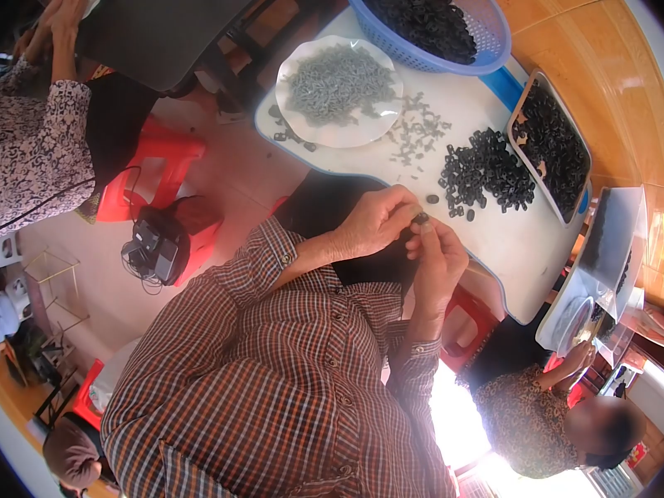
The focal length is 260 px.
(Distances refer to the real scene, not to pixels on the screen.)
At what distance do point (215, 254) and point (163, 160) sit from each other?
1.550 feet

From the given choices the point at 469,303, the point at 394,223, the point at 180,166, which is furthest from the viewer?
the point at 469,303

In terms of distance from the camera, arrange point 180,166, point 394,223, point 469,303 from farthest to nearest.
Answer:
point 469,303, point 180,166, point 394,223

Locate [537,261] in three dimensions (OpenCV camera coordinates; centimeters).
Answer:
(51.0, 3.2, 48.0)

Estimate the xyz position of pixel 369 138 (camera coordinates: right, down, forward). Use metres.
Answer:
(0.055, -0.162, 0.349)

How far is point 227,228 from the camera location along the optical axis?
1031 mm

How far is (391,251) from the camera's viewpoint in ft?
1.516

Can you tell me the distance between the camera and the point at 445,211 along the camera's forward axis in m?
0.417

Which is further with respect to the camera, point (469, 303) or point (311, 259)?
point (469, 303)

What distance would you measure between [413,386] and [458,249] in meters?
0.236

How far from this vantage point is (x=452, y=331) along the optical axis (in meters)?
1.284

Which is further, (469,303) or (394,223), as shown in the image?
(469,303)

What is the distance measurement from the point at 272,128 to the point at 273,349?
0.308 metres

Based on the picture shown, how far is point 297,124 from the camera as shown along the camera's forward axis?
13.12 inches

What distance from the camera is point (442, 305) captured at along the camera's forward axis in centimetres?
32.4

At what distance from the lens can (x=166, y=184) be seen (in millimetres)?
776

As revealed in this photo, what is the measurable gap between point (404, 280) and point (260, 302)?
0.858 ft

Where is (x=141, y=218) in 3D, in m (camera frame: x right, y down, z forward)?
(-0.607, -0.097, 0.643)

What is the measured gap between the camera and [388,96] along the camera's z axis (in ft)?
1.103

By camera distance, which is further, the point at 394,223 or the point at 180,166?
the point at 180,166

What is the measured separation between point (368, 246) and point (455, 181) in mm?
218

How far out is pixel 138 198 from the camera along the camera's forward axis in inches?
31.59

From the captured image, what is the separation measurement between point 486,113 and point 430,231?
0.292 meters
